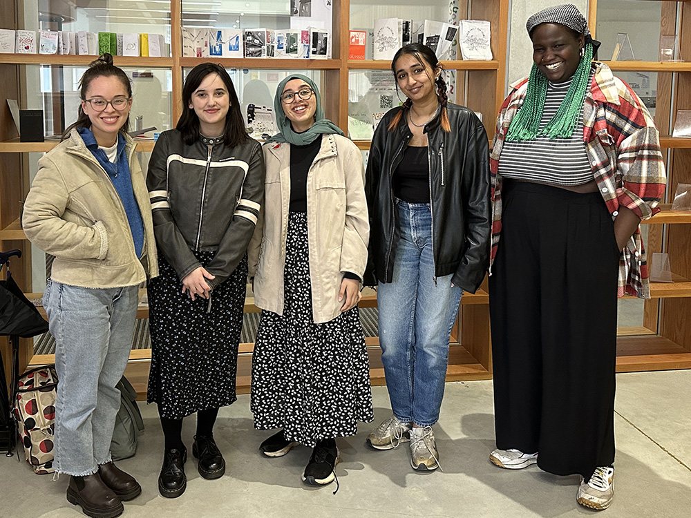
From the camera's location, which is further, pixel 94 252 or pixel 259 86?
pixel 259 86

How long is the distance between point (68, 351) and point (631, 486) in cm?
228

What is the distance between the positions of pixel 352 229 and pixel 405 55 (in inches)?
28.4

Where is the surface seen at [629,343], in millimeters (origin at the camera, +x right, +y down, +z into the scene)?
(1835, 547, 4680)

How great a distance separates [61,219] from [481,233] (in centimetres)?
161

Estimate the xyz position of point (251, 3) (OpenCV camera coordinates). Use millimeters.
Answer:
(-522, -1426, 4031)

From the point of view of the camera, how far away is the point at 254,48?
381 cm

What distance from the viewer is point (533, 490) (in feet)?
9.68

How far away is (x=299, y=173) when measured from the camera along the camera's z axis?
2.86 metres

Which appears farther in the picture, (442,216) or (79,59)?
(79,59)

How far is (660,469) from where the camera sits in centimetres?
312

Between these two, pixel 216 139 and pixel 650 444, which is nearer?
pixel 216 139

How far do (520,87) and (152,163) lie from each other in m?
1.48

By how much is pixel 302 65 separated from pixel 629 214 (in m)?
1.87

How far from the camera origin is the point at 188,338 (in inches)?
112

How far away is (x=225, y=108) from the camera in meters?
2.74

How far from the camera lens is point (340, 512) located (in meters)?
2.76

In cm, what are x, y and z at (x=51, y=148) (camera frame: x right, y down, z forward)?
(-147, -55, 361)

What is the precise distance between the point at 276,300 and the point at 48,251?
2.89 ft

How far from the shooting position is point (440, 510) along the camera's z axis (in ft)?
9.12

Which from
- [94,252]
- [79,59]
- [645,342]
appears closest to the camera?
[94,252]

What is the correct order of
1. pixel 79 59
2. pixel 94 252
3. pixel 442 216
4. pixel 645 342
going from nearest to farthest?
1. pixel 94 252
2. pixel 442 216
3. pixel 79 59
4. pixel 645 342

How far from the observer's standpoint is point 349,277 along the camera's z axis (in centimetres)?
289
